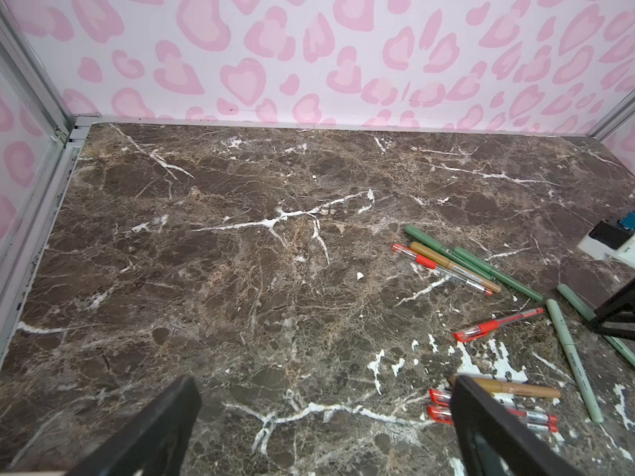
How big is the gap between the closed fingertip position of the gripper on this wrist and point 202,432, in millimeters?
220

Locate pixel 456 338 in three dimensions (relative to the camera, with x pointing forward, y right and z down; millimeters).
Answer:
(333, 175, 120)

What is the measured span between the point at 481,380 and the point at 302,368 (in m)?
0.204

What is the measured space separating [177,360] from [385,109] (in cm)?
53.2

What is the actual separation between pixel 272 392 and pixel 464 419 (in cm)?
22.7

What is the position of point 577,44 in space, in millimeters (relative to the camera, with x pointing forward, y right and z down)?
(502, 501, -349)

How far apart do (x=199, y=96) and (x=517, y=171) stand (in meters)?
0.626

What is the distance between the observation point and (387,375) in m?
0.298

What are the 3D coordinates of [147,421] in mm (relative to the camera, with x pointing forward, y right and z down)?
(71, -45, 45)

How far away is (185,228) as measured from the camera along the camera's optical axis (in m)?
0.352

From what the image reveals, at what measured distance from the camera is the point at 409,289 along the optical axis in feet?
1.177

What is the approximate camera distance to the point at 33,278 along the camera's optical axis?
29.3 centimetres

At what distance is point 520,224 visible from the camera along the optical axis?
0.461m

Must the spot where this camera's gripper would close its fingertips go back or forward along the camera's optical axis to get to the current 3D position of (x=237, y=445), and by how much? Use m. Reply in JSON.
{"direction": "forward", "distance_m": 0.151}

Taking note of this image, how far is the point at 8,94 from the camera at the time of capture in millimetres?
366

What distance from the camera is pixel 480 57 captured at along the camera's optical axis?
0.491m

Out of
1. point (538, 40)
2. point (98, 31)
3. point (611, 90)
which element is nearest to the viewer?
point (98, 31)

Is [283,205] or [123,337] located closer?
[123,337]

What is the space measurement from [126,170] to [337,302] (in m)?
0.344

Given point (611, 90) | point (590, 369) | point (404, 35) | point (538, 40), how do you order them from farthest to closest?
point (611, 90) → point (538, 40) → point (404, 35) → point (590, 369)

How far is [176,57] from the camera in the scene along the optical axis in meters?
0.409

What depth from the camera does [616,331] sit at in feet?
1.123

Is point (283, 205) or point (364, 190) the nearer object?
point (283, 205)

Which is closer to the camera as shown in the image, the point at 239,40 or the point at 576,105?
the point at 239,40

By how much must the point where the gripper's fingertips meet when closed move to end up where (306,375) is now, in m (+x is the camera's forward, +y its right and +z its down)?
(0.190, -0.014, 0.088)

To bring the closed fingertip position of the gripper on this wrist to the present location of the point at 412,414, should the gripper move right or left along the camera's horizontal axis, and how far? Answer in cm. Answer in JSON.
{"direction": "right", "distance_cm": 10.0}

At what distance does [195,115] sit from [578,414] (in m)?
0.687
